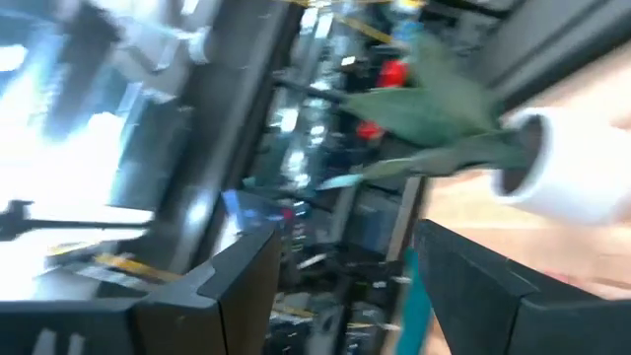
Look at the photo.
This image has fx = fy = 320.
Looking down the gripper's axis, the fingertips are behind the white pot located at 562,168 by 146 mm.
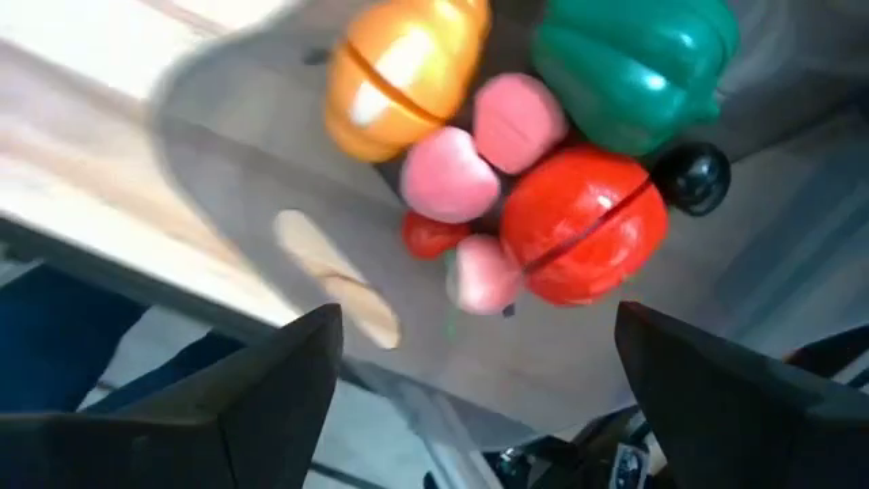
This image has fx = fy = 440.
Looking down the gripper's axis, the fingertips are behind the red tomato located at 584,223 by 31 mm.
